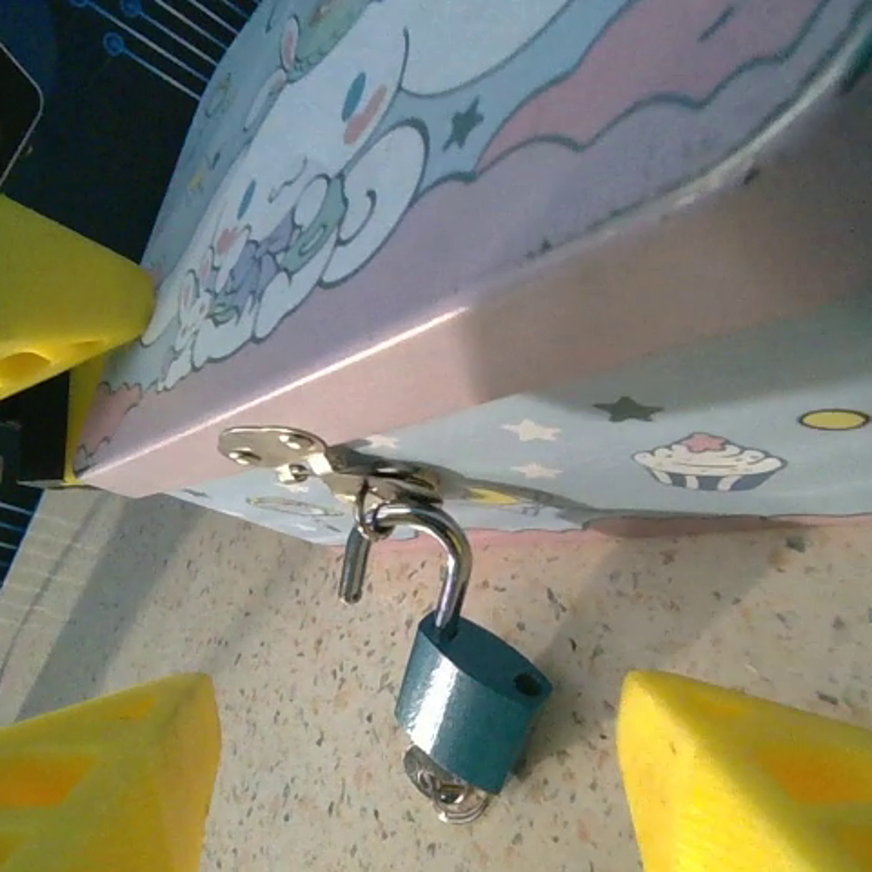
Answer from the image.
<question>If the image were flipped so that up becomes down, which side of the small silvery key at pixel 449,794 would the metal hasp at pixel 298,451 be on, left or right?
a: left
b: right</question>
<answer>a</answer>
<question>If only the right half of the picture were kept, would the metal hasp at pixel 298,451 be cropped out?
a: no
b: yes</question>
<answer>b</answer>
